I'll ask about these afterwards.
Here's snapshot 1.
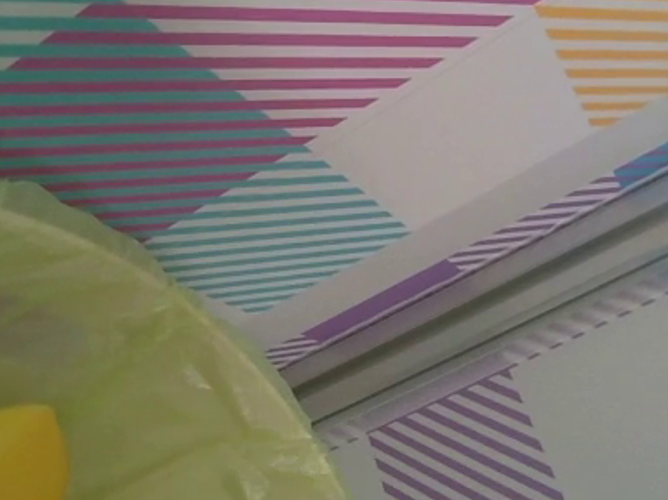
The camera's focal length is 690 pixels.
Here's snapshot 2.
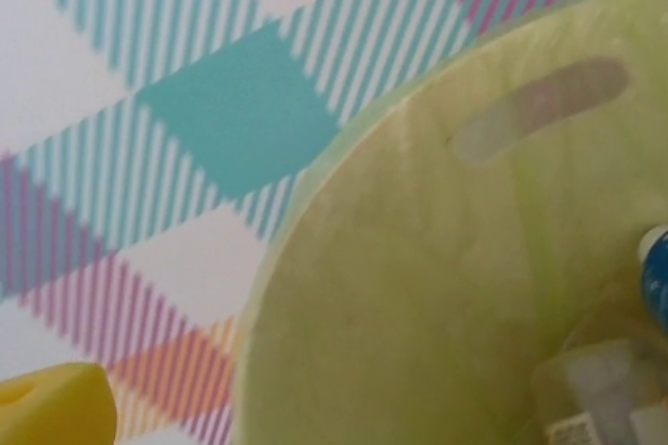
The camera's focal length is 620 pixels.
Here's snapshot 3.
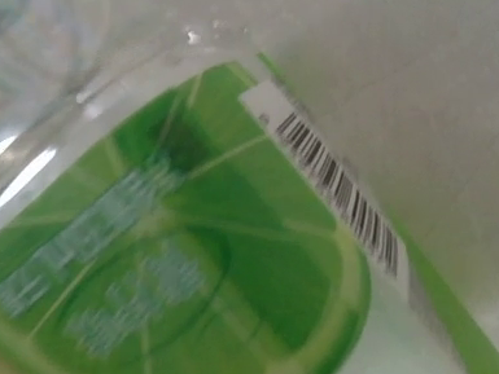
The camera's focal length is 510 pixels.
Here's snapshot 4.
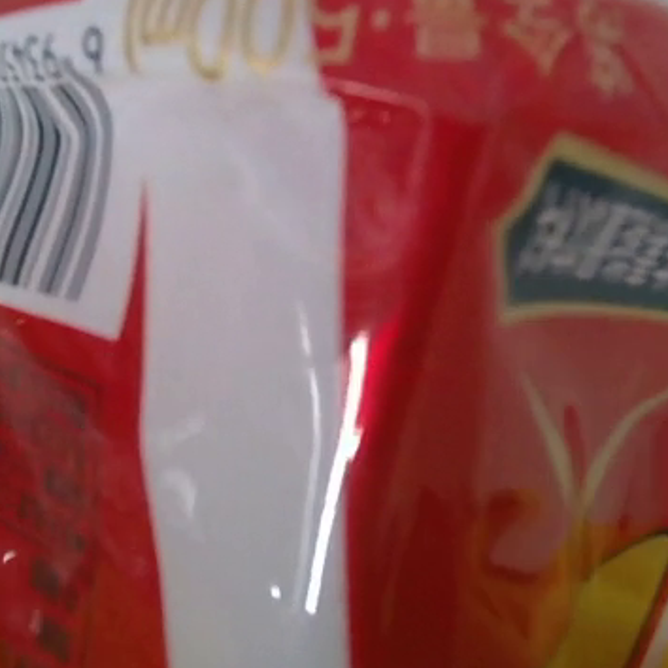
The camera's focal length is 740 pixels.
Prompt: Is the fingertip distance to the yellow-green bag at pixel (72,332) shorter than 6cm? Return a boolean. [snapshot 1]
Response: False

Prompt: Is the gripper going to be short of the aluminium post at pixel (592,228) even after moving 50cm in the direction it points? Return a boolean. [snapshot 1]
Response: False

